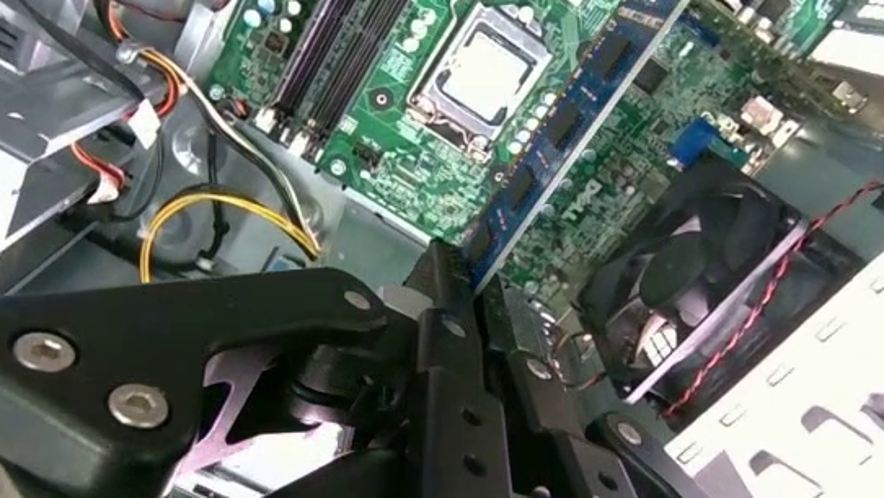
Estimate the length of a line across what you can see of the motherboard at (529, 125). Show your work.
True span ≈ 26.0 cm
Opposite edges: (255, 125), (796, 125)
Apparent span = 796 − 255 = 541 px
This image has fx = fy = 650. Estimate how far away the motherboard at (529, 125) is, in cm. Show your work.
Distance from the camera = focal length × true span ÷ apparent span = 650 × 26.0 ÷ 541 = 31.2 cm
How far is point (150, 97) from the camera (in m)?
0.295
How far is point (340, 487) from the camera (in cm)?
8.1
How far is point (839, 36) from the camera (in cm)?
30.1
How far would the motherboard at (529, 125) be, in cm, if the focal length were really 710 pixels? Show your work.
Distance from the camera = focal length × true span ÷ apparent span = 710 × 26.0 ÷ 541 = 34.1 cm
